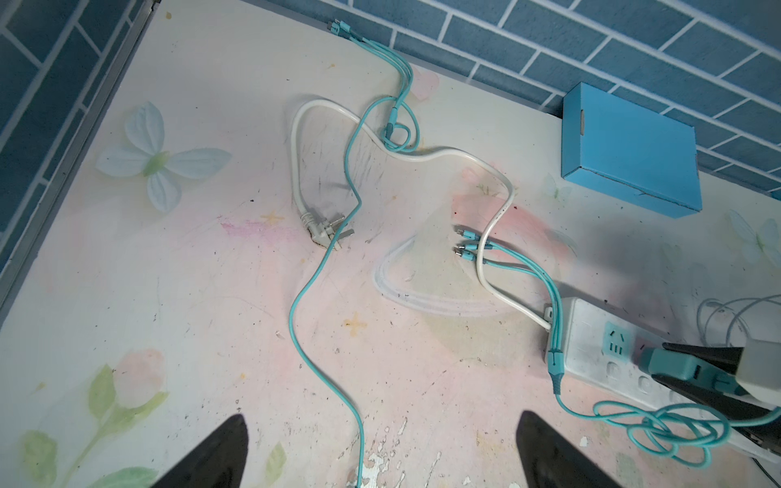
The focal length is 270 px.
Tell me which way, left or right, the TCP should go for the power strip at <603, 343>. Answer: right
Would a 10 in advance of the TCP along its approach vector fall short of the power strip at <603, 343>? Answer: nope
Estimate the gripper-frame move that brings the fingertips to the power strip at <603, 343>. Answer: right by 9.5 in / down by 4.7 in / forward by 6.5 in
